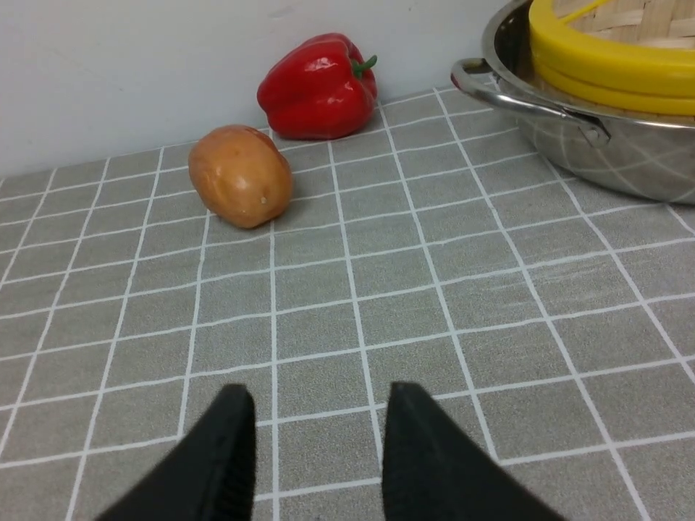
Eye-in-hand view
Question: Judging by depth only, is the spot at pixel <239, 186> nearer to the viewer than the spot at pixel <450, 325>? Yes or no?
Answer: No.

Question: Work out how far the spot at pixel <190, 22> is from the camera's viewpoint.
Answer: Looks like 48.6 centimeters.

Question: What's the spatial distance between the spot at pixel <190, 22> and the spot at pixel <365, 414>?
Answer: 33.6 centimeters

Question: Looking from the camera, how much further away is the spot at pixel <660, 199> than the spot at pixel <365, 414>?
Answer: I'd say 6.7 centimeters.

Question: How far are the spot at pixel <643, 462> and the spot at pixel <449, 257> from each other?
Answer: Around 14.8 centimeters, point to point.

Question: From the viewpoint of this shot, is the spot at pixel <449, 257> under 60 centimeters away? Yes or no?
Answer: Yes.

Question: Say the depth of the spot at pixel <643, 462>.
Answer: Approximately 26.2 centimeters.

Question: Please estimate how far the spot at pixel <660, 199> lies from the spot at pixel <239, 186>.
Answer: 23.4 centimeters

